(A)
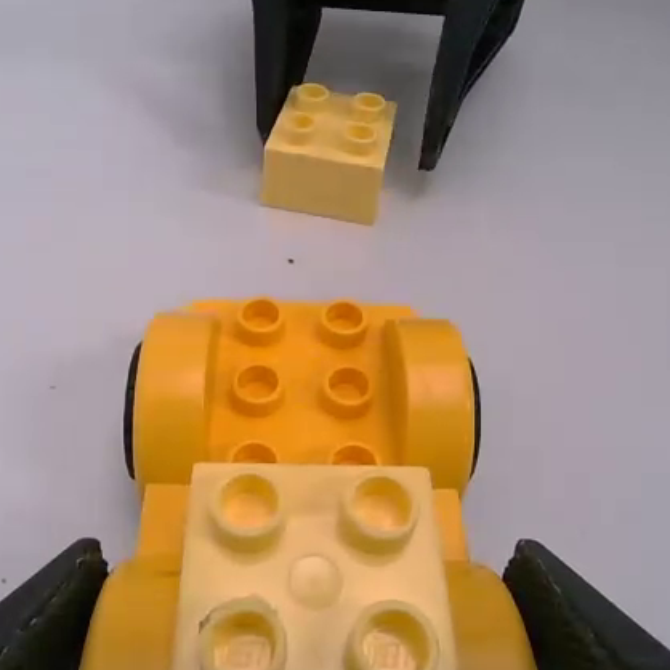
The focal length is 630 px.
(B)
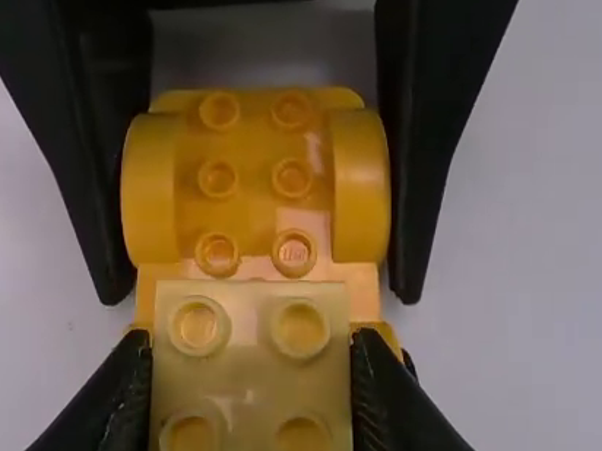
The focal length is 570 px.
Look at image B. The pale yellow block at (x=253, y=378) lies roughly 4 mm from the fingertips.
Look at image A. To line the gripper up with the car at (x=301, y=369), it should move 1 mm to the right and 18 mm up.
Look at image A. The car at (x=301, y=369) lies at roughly 117 mm from the camera.
